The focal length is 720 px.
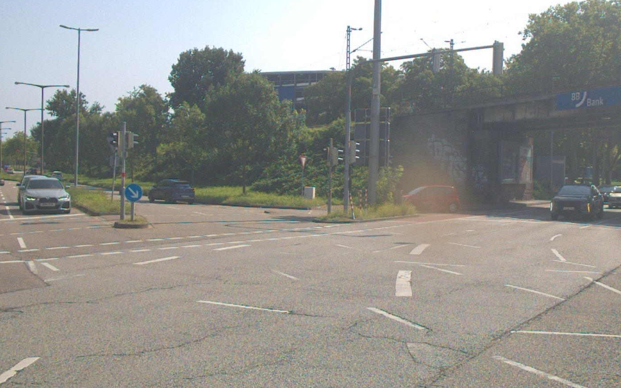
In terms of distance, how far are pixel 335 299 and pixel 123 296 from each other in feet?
10.1

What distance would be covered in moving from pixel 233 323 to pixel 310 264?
6224mm

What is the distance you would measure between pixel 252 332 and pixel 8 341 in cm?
248

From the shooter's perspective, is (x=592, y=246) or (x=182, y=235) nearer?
(x=592, y=246)

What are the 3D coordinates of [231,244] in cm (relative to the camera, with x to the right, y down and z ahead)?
(-201, 124, 1867)

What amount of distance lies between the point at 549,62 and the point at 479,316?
66255 millimetres

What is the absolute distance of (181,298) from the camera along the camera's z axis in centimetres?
1034

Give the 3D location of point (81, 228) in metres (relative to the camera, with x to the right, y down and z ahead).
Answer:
(-7.53, 1.07, 24.22)

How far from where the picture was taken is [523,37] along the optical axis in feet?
244

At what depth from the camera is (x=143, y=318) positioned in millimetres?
8883

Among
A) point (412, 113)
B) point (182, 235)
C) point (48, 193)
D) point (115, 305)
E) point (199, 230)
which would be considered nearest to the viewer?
point (115, 305)

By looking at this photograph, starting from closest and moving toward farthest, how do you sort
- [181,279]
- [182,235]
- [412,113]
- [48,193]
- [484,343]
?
[484,343] < [181,279] < [182,235] < [48,193] < [412,113]

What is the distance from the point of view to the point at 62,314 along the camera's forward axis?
9190 millimetres

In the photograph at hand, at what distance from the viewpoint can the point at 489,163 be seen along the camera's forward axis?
1866 inches

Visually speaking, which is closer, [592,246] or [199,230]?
[592,246]

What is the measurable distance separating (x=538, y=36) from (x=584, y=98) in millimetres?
33430

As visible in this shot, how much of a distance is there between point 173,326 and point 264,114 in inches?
1610

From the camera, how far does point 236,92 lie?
50033 mm

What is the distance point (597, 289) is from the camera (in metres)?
11.3

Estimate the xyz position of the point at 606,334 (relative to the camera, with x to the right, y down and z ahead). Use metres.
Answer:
(3.22, 1.46, 7.73)

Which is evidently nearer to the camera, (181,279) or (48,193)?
(181,279)

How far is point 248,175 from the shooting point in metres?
61.0

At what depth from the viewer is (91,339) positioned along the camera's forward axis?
763 cm
